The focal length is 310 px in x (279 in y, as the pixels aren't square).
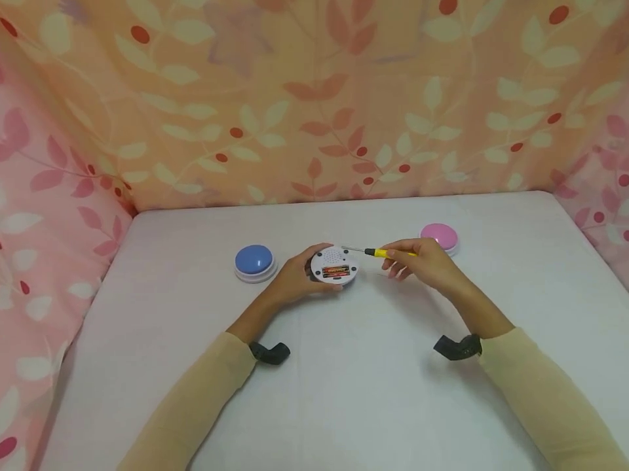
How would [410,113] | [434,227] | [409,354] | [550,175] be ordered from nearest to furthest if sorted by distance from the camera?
[409,354] → [410,113] → [434,227] → [550,175]

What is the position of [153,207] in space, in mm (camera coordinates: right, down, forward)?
(-390, -75, 759)

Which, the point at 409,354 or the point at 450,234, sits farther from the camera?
the point at 450,234

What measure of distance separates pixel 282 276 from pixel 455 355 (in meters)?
0.291

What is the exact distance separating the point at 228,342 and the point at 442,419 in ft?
1.063

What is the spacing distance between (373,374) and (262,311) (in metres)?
0.204

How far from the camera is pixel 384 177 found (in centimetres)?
69.7

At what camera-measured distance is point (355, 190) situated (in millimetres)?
725

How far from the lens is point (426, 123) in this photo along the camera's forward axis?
58.1 cm

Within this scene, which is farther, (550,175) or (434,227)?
(550,175)

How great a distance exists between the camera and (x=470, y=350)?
1.326 feet

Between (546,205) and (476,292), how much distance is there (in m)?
0.453

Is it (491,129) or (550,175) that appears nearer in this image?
(491,129)

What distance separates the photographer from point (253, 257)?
0.622m

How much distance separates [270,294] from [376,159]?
0.384 metres

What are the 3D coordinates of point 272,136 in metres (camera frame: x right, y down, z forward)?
(-0.080, -0.212, 0.593)

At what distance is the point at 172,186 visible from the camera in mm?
702

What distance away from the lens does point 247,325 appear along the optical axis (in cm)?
48.6

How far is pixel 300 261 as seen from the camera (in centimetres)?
55.8

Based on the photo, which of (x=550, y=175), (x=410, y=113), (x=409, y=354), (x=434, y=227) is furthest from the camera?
(x=550, y=175)

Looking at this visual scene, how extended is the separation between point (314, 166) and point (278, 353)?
1.364ft

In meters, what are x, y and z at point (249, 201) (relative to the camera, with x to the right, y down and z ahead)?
(-0.158, -0.093, 0.761)

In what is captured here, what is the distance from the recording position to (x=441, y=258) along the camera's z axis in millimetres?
458
